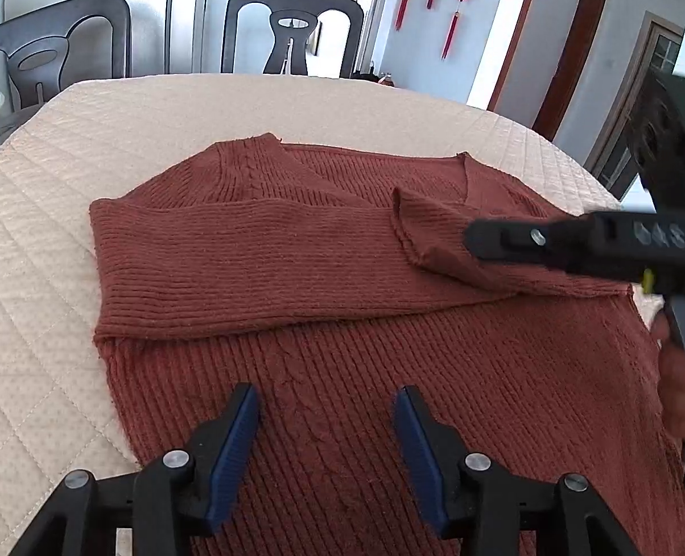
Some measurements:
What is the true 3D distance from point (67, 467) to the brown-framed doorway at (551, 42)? 379.8 centimetres
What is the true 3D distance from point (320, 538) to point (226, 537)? 2.9 centimetres
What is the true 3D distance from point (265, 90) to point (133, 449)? 43.3 centimetres
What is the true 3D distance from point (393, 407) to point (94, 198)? 22.3 centimetres
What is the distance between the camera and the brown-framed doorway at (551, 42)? 228.4 centimetres
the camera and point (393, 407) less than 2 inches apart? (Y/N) N
